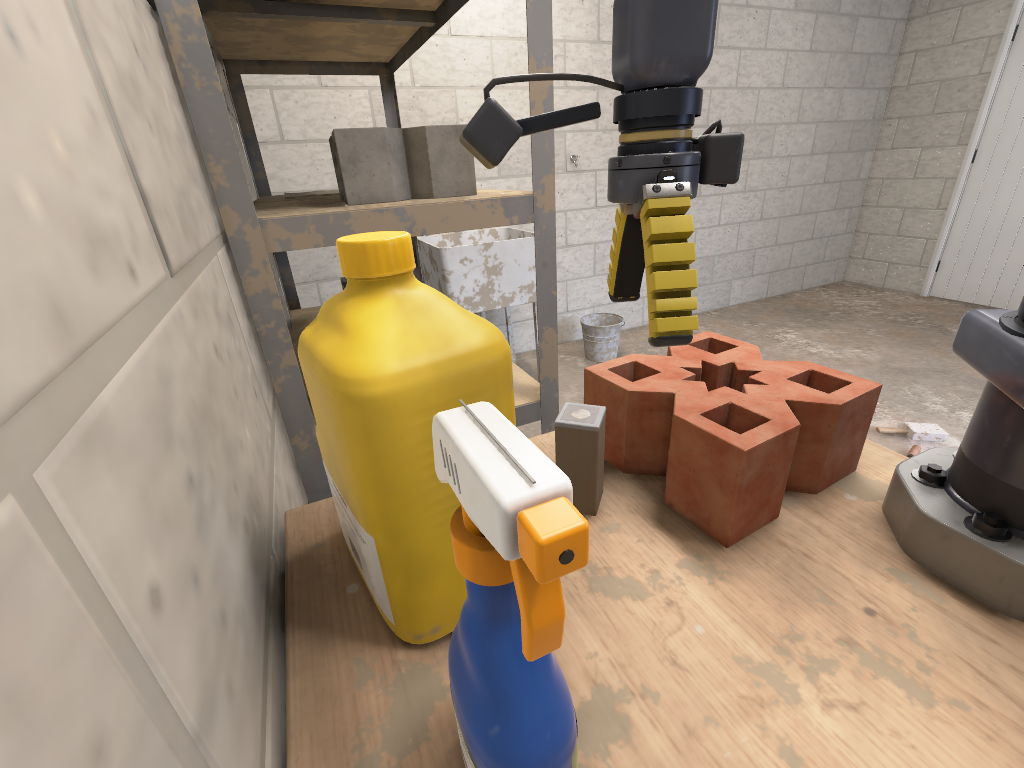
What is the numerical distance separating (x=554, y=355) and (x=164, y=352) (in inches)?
24.48

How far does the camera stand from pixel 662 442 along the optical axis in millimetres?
472

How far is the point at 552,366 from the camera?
824mm

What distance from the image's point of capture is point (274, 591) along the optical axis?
1.217 feet

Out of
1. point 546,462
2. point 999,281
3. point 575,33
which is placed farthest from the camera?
point 999,281

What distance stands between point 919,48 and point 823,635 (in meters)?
5.143

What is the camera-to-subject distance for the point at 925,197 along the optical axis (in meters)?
3.724

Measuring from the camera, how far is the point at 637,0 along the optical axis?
21.5 cm

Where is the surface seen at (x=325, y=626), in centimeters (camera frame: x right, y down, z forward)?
(-14.1, 18.4, 35.0)

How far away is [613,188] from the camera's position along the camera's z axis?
260mm

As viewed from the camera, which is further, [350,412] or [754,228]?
[754,228]

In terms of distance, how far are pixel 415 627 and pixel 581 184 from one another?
3053 mm

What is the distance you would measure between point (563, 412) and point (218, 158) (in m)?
0.483

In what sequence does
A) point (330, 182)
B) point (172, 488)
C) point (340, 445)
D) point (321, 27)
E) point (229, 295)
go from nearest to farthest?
point (172, 488) → point (340, 445) → point (229, 295) → point (321, 27) → point (330, 182)

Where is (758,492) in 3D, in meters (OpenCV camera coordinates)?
(0.206, 0.091, 0.387)

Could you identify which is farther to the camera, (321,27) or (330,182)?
(330,182)

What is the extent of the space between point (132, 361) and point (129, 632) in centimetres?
11.8

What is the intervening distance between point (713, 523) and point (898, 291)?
193.97 inches

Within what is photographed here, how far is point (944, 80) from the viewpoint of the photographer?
11.367 feet

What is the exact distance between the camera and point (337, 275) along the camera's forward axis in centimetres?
255.7

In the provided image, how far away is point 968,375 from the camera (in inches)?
100.15

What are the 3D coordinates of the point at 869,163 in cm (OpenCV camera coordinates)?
(308.8, -190.5, 399.9)

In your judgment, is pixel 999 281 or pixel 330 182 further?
pixel 999 281
